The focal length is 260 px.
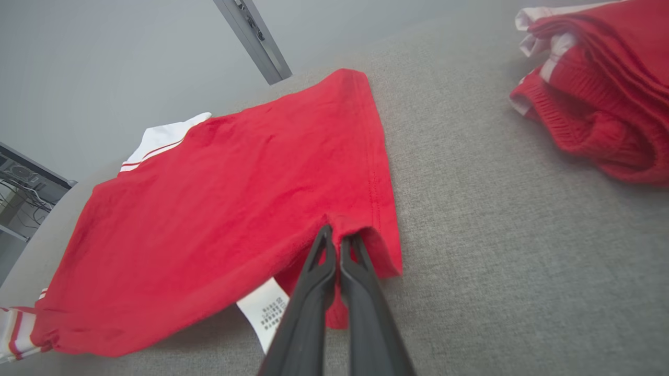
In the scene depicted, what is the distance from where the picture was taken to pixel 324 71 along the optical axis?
1.142 ft

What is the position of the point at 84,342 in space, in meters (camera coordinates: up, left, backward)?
(-0.119, 0.221, -0.219)

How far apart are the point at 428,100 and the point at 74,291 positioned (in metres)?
0.426

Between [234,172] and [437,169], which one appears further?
[234,172]

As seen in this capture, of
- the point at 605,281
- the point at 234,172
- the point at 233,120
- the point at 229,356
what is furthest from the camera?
the point at 233,120

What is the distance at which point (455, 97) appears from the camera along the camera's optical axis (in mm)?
224

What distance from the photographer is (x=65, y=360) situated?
9.83 inches

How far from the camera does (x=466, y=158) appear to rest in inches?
7.36

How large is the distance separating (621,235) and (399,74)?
0.756ft

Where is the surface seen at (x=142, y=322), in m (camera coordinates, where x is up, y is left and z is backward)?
(-0.097, 0.162, -0.215)

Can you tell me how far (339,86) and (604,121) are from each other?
208 millimetres

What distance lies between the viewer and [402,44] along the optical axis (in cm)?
32.0

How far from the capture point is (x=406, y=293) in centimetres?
15.9

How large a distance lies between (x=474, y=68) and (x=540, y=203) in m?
0.152

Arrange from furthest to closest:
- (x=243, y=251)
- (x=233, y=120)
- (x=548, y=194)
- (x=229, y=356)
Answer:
(x=233, y=120) → (x=243, y=251) → (x=229, y=356) → (x=548, y=194)

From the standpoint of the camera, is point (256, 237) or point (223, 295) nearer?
point (223, 295)

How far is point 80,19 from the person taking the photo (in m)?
0.548

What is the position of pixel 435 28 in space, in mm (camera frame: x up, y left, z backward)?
(224, -127, -315)

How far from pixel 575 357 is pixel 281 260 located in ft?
0.551

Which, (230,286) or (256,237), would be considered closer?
(230,286)

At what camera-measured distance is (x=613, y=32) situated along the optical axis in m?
0.131

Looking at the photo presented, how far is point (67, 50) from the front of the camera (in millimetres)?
603

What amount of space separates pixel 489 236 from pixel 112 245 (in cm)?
38.1
